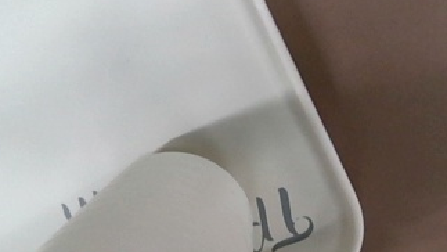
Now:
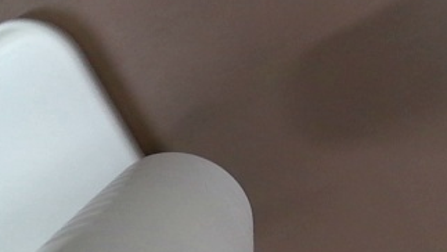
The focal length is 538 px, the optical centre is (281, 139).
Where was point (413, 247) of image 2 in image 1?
out of view
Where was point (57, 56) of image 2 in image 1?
out of view
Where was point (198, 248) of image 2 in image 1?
moved
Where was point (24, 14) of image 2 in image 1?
out of view
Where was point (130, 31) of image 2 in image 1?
out of view
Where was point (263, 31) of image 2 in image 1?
out of view
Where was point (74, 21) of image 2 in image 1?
out of view
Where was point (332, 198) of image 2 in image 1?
out of view
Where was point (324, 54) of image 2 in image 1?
out of view
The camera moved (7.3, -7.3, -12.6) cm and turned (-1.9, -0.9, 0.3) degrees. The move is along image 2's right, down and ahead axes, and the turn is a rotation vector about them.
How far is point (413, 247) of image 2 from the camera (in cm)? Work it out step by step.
In image 1: out of view, so can't triangulate
Depth ~ 30.8 cm
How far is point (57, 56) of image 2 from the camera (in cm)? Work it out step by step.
In image 1: out of view, so can't triangulate
Depth ~ 29.3 cm
